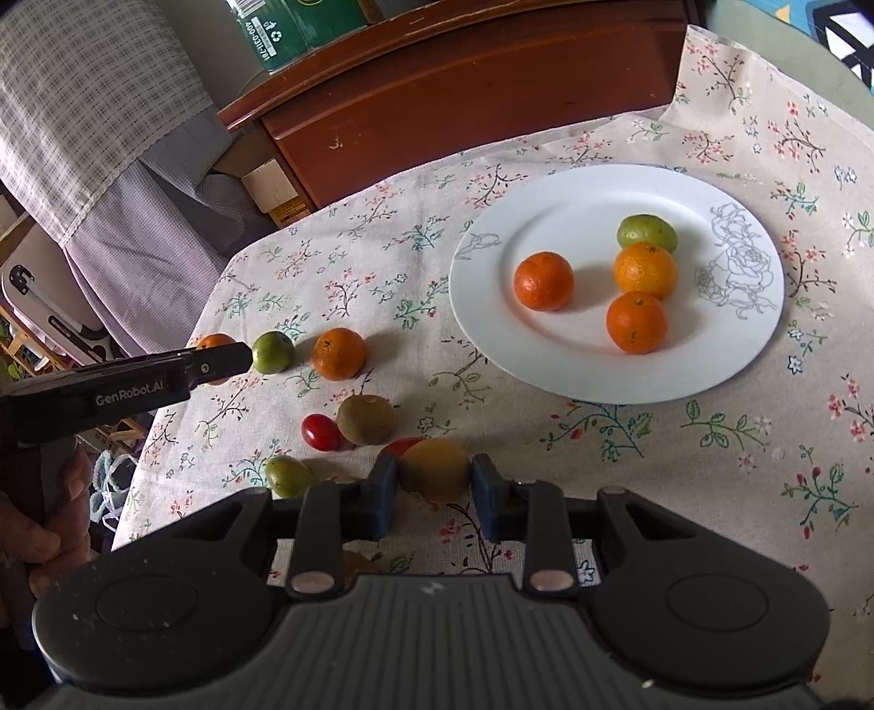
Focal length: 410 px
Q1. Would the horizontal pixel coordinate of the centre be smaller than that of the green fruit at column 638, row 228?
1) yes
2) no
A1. 1

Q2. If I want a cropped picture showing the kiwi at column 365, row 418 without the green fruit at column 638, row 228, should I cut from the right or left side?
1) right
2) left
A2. 1

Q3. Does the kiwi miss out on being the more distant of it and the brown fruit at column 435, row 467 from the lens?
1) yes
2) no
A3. 2

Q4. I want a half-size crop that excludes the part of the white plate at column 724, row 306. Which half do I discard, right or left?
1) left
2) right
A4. 2

